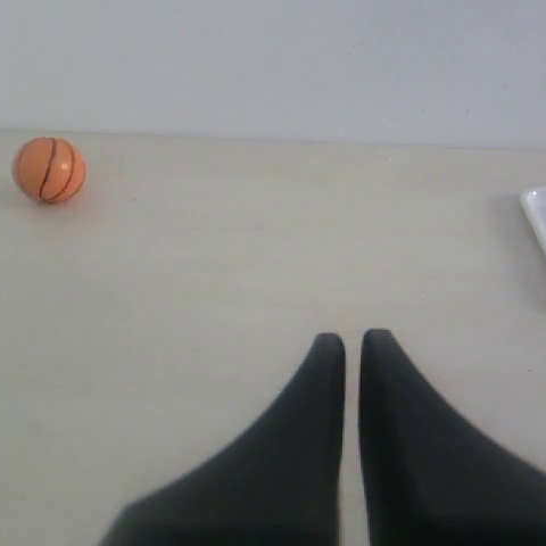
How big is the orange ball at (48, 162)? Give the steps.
Real size: about 5.8 cm
Edge pixels: (48, 138), (48, 203)
Size in the image = 203 - 138 = 65 px
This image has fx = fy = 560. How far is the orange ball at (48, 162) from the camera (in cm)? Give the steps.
Distance = focal length * real size / size in the image = 560 * 5.8 / 65 = 50.0 cm
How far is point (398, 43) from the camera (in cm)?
62.0
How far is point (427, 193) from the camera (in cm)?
58.6
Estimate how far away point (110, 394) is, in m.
0.350
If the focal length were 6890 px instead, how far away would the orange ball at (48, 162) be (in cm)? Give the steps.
Distance = focal length * real size / size in the image = 6890 * 5.8 / 65 = 614.8 cm
